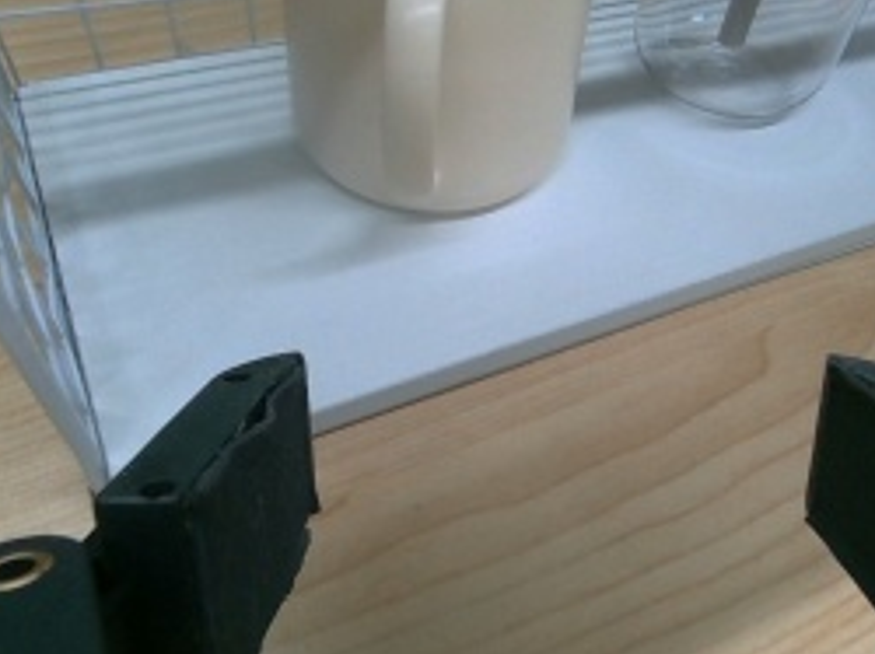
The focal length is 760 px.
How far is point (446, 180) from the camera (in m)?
0.210
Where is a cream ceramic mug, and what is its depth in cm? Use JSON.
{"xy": [432, 22], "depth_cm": 15.2}
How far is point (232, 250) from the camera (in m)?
0.208
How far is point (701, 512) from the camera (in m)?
0.193
